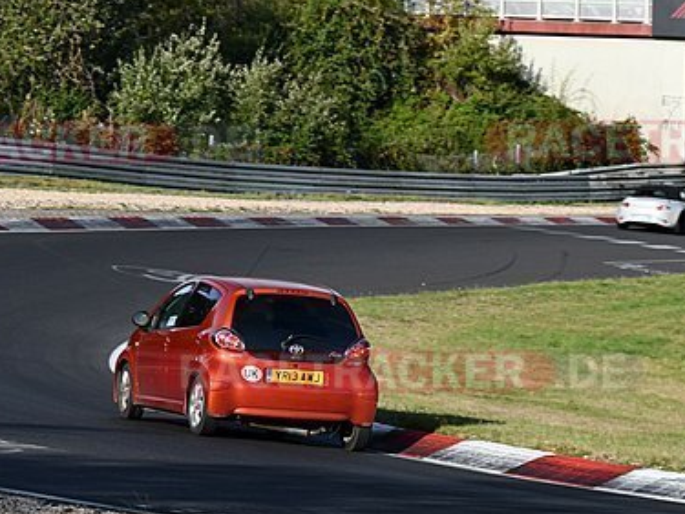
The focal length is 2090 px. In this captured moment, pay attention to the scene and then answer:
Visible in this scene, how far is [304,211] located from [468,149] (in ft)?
39.6

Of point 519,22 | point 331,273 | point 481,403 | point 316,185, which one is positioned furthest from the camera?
point 519,22

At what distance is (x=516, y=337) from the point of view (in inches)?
1112

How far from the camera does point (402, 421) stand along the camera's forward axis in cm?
1980

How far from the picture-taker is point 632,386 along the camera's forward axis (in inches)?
964

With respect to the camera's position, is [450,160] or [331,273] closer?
[331,273]

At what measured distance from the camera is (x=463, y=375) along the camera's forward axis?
25.0m

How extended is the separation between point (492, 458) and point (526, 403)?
213 inches

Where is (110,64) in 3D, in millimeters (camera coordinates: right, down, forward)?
(-6322, -5228, 56888)

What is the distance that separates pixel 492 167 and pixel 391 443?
37.5 m

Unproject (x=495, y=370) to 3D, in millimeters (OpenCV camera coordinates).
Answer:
(1873, 1382, 25493)

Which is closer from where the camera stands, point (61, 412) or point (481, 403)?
point (61, 412)

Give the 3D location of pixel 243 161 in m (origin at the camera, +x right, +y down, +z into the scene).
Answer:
(-2.43, -2.34, 51.46)

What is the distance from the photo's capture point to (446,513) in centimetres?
1359

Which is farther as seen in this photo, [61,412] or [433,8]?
[433,8]

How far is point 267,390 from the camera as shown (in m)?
17.3

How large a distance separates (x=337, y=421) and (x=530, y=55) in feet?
141

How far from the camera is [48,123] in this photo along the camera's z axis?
52.4m

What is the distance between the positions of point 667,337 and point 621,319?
1.95 metres

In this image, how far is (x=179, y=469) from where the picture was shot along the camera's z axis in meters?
15.2

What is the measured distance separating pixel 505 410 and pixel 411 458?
15.4 feet

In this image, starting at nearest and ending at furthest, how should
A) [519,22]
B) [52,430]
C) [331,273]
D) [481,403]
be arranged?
[52,430], [481,403], [331,273], [519,22]

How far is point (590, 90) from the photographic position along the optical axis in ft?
192
